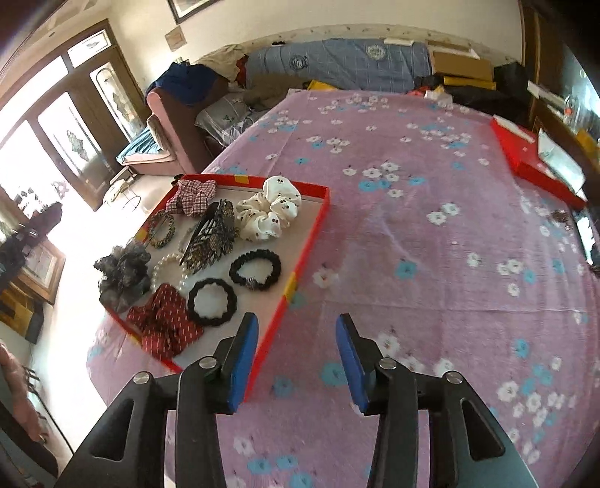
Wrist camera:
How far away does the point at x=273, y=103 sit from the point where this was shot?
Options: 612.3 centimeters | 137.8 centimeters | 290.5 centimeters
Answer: 137.8 centimeters
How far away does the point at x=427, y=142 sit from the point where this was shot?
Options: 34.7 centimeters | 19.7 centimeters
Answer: 34.7 centimeters
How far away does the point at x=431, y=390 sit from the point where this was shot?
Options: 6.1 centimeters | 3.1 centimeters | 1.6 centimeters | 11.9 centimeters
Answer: 6.1 centimeters
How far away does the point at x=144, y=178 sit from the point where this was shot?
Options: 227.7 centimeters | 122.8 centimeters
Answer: 227.7 centimeters
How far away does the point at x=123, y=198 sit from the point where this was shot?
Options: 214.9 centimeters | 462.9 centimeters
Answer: 214.9 centimeters
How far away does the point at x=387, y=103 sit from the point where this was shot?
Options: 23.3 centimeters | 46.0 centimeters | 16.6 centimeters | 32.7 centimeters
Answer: 46.0 centimeters
